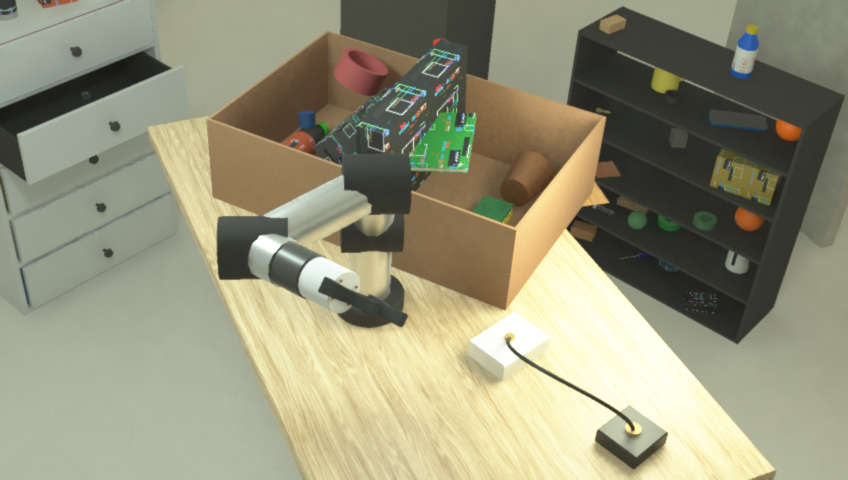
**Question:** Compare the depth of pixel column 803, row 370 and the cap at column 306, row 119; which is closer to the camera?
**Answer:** the cap at column 306, row 119

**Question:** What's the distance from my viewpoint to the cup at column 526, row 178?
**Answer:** 2.01 m

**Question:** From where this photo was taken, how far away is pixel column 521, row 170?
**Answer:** 2.02 m

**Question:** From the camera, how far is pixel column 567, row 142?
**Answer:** 2.07 m

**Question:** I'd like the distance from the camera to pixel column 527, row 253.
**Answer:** 1.83 m

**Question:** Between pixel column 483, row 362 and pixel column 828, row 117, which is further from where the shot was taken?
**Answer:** pixel column 828, row 117

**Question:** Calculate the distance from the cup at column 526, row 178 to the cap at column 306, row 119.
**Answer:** 0.45 m

